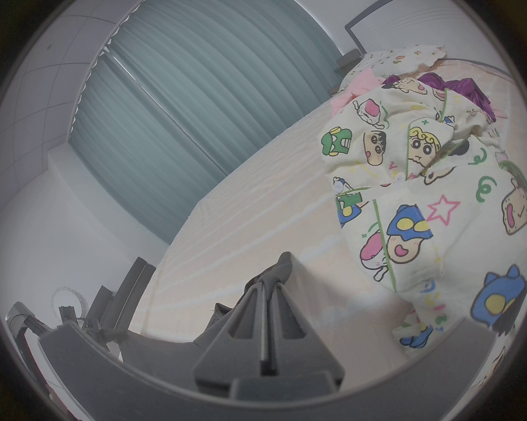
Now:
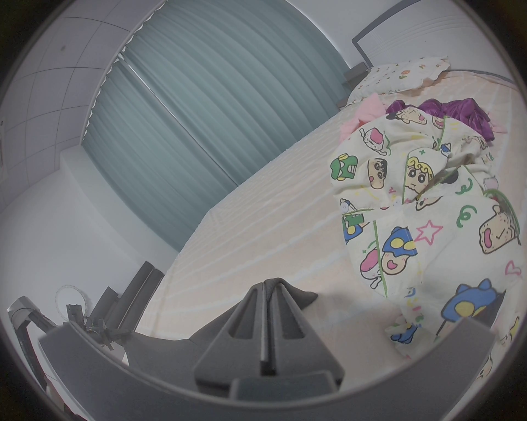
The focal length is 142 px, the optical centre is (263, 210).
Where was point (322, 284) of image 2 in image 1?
[314, 275]
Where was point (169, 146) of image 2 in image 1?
[156, 137]
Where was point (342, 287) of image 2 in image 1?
[338, 278]
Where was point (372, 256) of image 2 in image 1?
[375, 241]
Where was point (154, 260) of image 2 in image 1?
[146, 256]
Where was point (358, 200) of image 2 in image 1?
[354, 178]
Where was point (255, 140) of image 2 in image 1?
[244, 128]
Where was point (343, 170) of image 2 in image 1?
[335, 144]
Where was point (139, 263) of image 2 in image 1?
[132, 259]
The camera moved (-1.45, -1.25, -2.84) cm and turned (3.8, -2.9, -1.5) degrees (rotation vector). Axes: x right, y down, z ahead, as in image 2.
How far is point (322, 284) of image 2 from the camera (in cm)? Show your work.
Match in image 1: (314, 275)
Lens distortion: too large to triangulate
Depth by eye ≈ 16.3 cm
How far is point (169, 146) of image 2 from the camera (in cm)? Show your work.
Match in image 1: (156, 137)
Lens distortion: too large to triangulate
Depth by eye ≈ 138.7 cm
